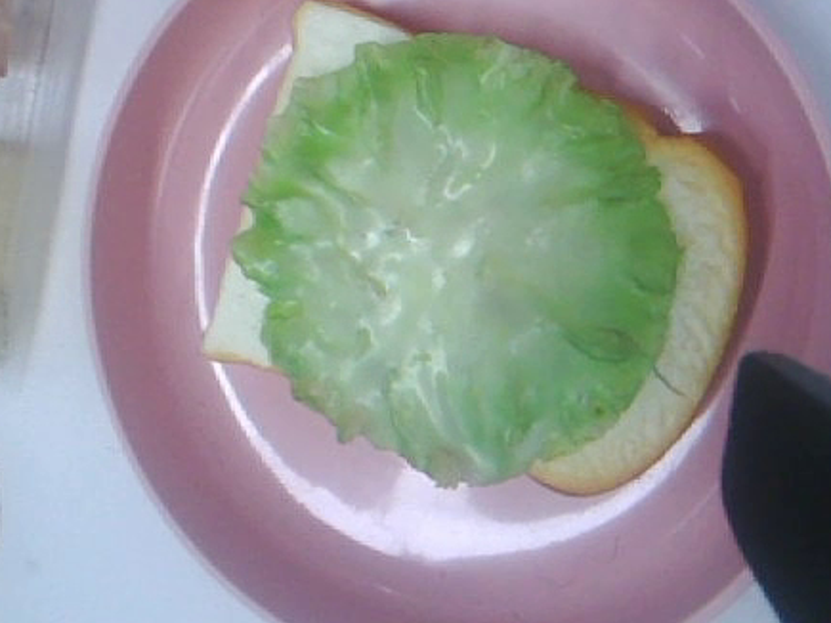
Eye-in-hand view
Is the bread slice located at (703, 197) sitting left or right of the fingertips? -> right
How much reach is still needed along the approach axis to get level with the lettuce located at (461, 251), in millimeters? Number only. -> 116
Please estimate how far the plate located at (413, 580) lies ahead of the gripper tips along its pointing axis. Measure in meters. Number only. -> 0.115
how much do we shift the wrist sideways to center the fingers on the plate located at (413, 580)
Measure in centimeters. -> right: 2.3
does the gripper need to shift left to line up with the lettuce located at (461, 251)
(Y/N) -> N
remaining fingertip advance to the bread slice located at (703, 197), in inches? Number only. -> 4.1
